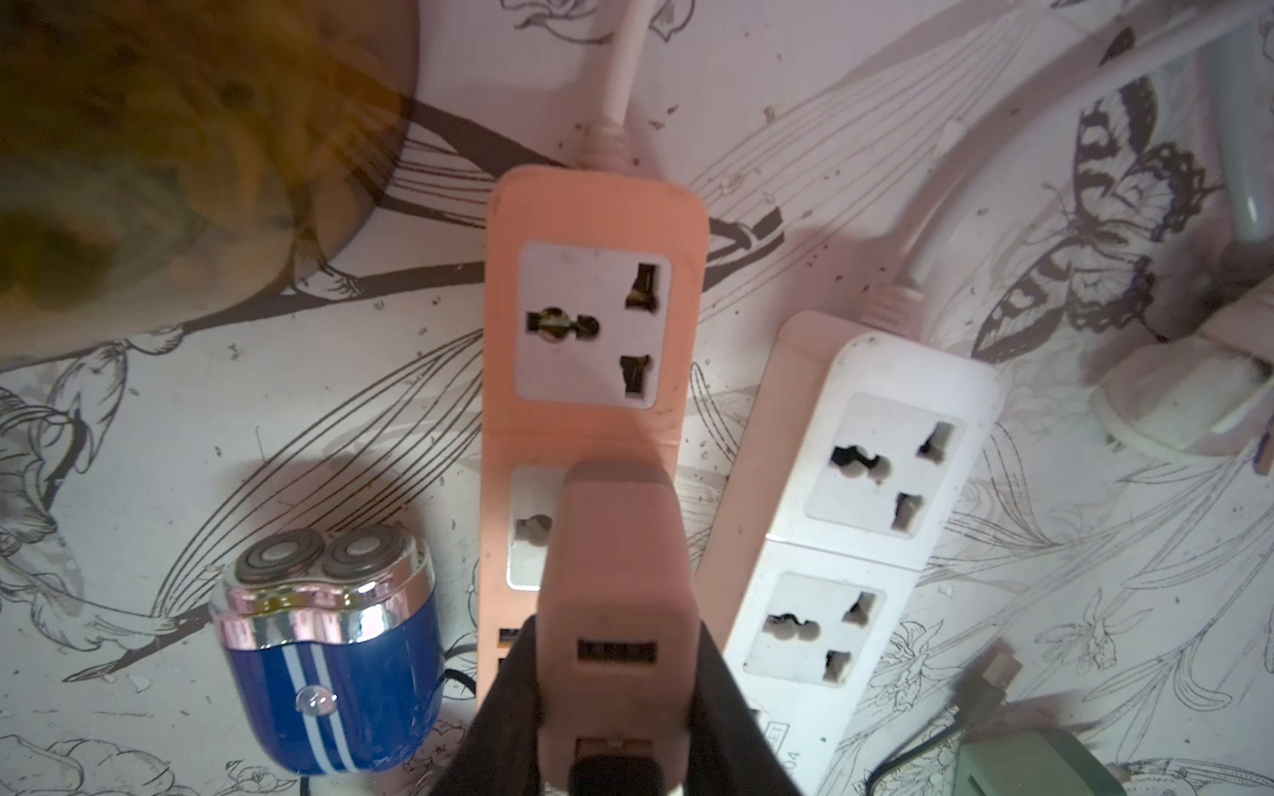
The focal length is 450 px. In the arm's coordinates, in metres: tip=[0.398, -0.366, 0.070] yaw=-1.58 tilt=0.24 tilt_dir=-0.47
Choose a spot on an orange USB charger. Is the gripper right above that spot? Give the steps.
Orange USB charger: at (613, 551)
Where the gripper would land: (616, 642)
Error right in the picture: about -0.001 m
Error up in the picture: about 0.028 m
Picture right, in the arm's axes = (cos(yaw), sin(yaw)) = (cos(-1.58), sin(-1.58)) = (-0.009, -1.000)
Picture up, in the arm's axes = (-sin(yaw), cos(yaw)) = (1.000, -0.009)
Move = error right * picture right + error up * picture up = -0.001 * (-0.009, -1.000) + 0.028 * (1.000, -0.009) = (0.028, 0.001) m
New position = tip + move = (0.398, -0.366) + (0.028, 0.001) = (0.426, -0.365) m
Length of the move = sqrt(0.028^2 + 0.001^2) = 0.028 m
Lined up (within 0.02 m)? 0.028 >= 0.02, so no
